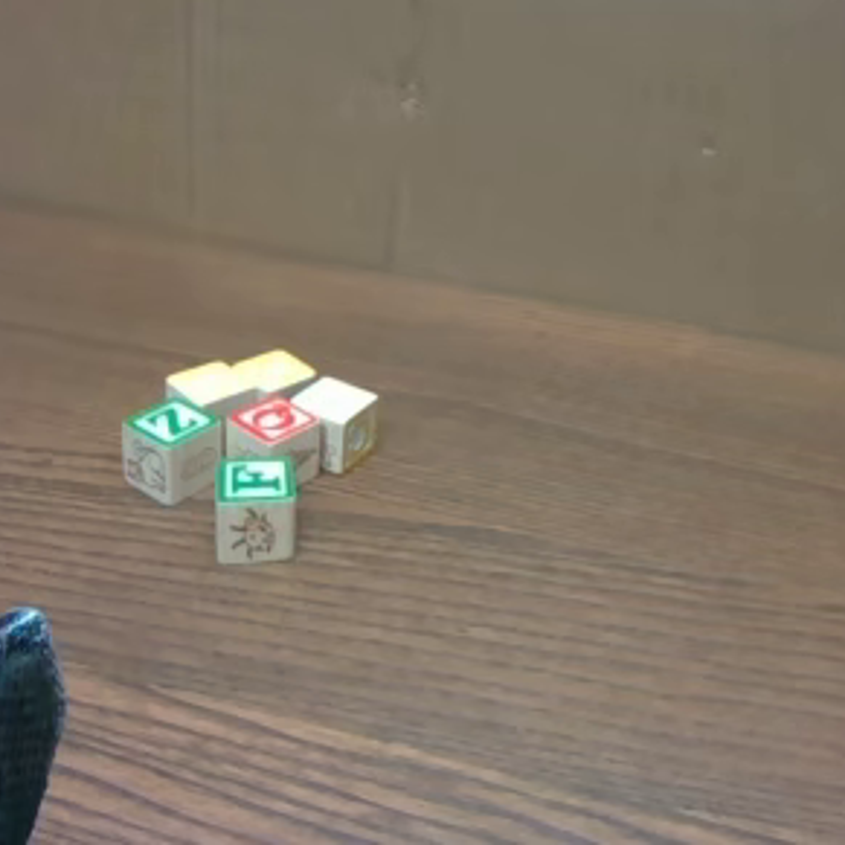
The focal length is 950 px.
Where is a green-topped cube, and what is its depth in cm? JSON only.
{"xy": [256, 500], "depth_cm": 37.0}
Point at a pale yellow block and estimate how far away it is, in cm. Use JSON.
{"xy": [274, 370], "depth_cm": 46.2}
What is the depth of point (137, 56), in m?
0.644
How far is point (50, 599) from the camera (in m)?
0.348
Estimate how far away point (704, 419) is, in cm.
53.6
